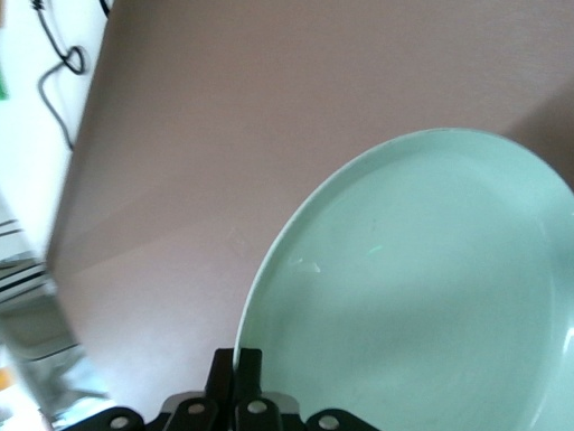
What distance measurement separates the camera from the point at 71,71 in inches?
19.71

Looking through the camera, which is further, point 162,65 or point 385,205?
point 162,65

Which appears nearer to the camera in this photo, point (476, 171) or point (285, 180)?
point (476, 171)

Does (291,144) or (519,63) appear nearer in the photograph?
(519,63)

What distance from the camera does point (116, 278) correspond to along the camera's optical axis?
61.9 cm

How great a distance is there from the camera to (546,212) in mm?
191

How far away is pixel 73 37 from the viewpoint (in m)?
0.47

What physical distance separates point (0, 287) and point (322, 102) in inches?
37.27

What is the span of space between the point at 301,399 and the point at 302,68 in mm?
219

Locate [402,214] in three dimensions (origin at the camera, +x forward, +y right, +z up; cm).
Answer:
(17.3, 4.5, 0.0)

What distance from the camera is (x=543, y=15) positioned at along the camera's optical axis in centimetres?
21.1

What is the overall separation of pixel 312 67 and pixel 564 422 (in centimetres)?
24.3

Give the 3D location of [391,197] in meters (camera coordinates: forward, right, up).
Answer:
(0.170, 0.040, 0.007)

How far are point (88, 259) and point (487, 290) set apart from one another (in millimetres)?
617

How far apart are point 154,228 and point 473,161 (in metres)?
0.40

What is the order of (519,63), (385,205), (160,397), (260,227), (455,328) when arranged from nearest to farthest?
(385,205)
(455,328)
(519,63)
(260,227)
(160,397)

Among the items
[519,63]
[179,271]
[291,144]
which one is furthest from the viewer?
[179,271]

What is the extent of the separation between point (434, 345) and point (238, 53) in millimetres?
253

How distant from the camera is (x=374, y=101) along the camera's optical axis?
11.00 inches

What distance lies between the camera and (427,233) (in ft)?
0.58

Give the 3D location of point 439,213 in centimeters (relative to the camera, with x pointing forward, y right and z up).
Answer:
(17.8, 6.1, 0.1)

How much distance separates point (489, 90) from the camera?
23.6 centimetres

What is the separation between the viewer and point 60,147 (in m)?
0.59
